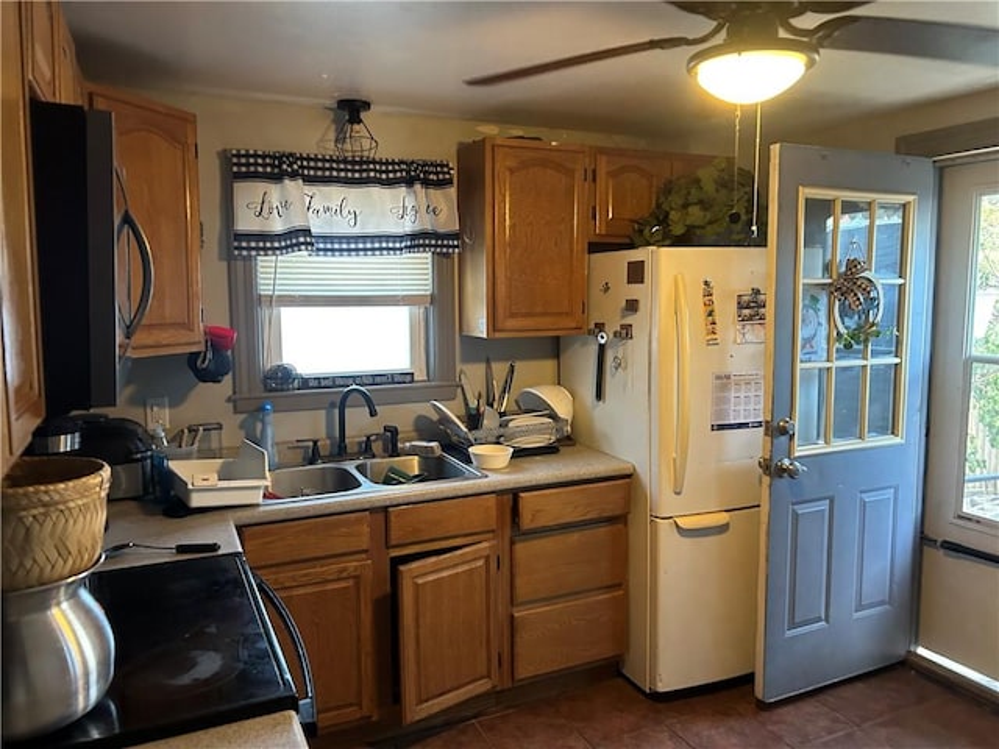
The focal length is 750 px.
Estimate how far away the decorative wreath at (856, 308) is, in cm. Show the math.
Edge pixels: (854, 256), (859, 346)
Actual span ~ 32.1 cm
Span in pixels = sqrt((859 - 854)**2 + (346 - 256)**2) = 90 px
Depth = focal length * actual span / span in pixels = 750 * 32.1 / 90 = 267.5 cm
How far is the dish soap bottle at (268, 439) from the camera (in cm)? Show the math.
Edge pixels: (265, 400), (270, 469)
Actual span ~ 26.0 cm
Span in pixels = sqrt((270 - 265)**2 + (469 - 400)**2) = 69 px
Depth = focal length * actual span / span in pixels = 750 * 26.0 / 69 = 282.6 cm
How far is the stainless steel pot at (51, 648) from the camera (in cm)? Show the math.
Edge pixels: (103, 554), (5, 742)
Actual span ~ 28.4 cm
Span in pixels = sqrt((103 - 5)**2 + (742 - 554)**2) = 212 px
Depth = focal length * actual span / span in pixels = 750 * 28.4 / 212 = 100.5 cm
